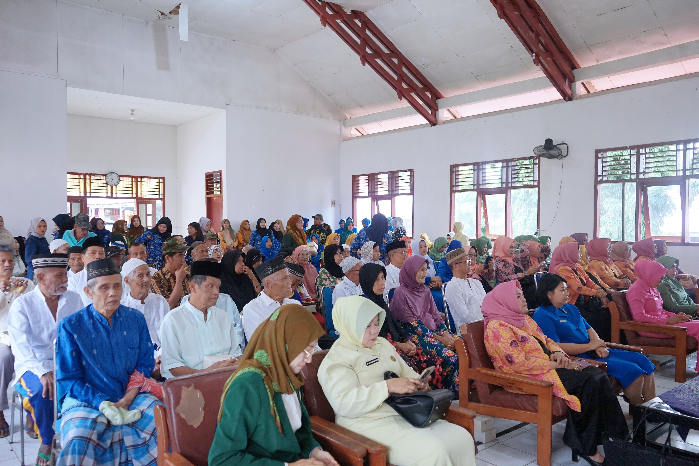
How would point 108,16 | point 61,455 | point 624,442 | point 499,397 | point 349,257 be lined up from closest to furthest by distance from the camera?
point 61,455, point 624,442, point 499,397, point 349,257, point 108,16

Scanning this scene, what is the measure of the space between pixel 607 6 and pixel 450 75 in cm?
318

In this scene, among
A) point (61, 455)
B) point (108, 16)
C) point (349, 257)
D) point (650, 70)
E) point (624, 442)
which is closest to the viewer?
point (61, 455)

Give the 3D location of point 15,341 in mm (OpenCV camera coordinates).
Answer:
(-1729, 560, 2504)

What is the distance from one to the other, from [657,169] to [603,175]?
0.78 meters

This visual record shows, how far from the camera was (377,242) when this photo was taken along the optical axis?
7.10m

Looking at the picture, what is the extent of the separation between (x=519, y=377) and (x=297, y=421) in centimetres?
153

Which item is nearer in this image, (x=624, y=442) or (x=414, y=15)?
(x=624, y=442)

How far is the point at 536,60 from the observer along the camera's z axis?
784cm

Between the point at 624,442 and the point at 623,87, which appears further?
the point at 623,87

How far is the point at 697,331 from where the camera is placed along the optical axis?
4352 mm

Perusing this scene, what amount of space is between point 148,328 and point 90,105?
897 centimetres

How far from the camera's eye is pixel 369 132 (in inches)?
499

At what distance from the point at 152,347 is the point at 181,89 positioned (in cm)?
891

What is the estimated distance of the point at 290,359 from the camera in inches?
68.0

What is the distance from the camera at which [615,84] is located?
8.30 meters

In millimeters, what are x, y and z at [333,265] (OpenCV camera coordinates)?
(-170, 356, 5285)

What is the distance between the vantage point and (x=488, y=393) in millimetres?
2994

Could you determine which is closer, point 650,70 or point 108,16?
point 650,70

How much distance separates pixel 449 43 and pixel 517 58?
1251 millimetres

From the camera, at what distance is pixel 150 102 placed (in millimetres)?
10070

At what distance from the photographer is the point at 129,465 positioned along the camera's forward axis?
215cm

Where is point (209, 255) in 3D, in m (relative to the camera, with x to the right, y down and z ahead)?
(-1.52, 0.25, 5.25)
